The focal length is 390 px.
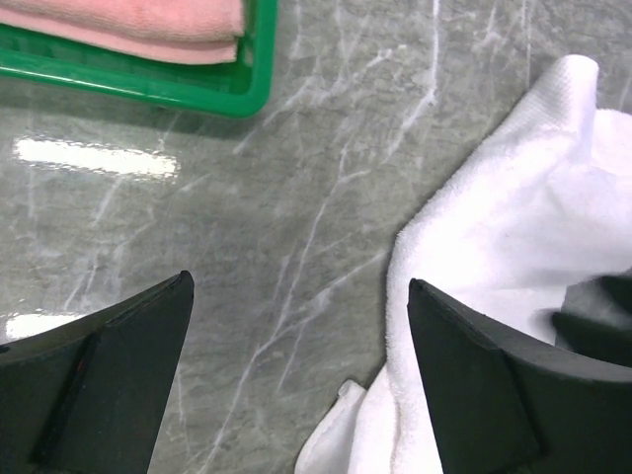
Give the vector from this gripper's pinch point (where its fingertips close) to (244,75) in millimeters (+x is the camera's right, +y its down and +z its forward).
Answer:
(-35, -114, 77)

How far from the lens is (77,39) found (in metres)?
0.22

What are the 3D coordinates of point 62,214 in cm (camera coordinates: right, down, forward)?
(-15.8, -1.5, 23.9)

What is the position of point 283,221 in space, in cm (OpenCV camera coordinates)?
(-2.3, -1.3, 29.2)

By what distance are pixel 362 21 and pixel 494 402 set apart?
30.0 centimetres

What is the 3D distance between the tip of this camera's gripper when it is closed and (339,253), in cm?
16.4

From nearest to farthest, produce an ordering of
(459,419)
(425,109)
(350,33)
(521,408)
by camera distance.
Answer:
1. (521,408)
2. (459,419)
3. (350,33)
4. (425,109)

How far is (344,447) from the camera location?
331 millimetres

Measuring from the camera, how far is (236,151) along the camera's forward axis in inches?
10.79

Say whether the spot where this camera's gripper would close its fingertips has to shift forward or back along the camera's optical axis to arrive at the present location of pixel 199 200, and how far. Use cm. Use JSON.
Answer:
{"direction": "forward", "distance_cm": 11.9}

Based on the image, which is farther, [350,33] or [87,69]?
[350,33]

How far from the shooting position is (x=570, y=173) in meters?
0.34

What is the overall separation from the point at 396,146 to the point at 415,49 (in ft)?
0.27

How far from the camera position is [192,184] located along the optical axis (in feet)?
0.87

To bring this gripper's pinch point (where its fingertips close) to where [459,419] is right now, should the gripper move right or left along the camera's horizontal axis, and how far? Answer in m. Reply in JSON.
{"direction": "right", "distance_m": 0.042}

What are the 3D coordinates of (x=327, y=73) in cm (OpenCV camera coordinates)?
(1.0, -12.6, 29.3)

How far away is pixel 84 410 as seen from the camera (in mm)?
81

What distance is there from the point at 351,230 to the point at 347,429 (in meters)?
0.17

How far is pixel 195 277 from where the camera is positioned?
0.27m

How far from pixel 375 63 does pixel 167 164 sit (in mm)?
179

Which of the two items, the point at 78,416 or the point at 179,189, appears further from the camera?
the point at 179,189

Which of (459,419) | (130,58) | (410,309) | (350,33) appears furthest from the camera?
(350,33)

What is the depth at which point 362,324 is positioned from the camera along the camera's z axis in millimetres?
325

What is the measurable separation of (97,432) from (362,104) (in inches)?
11.03

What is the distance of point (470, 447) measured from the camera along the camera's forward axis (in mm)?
90

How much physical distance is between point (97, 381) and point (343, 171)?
24.6 cm
